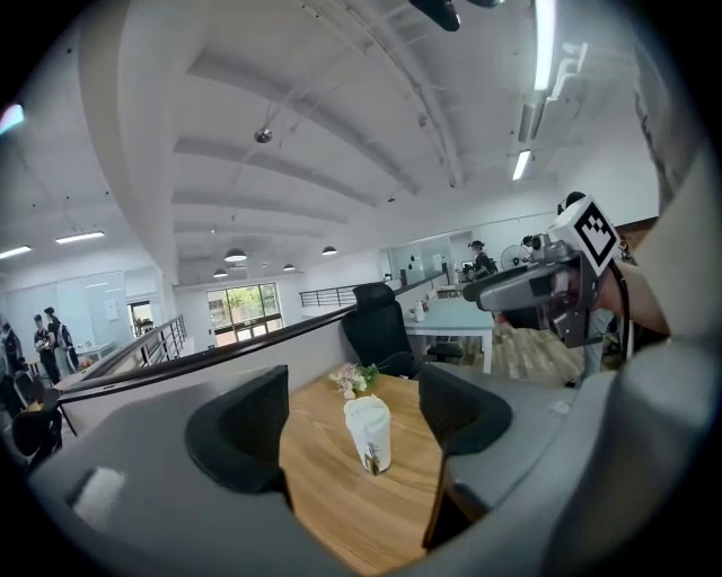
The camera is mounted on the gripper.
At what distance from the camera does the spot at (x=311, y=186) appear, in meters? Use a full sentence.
The distance between the lens and the spot at (x=311, y=186) is 3.951 meters.
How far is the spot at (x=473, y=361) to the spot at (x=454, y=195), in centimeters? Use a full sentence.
The distance of the spot at (x=473, y=361) from the spot at (x=454, y=195) is about 472.9 centimeters.
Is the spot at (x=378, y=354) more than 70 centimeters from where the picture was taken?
Yes
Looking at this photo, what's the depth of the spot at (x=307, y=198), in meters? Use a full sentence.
Relative to the camera, the spot at (x=307, y=198) sits at a depth of 4.545 meters.
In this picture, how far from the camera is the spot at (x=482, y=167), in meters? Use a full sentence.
The distance from the camera to the spot at (x=482, y=167) is 3.292 meters.
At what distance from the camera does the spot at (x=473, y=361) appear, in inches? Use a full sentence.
The distance between the lens and the spot at (x=473, y=361) is 72.5 inches.
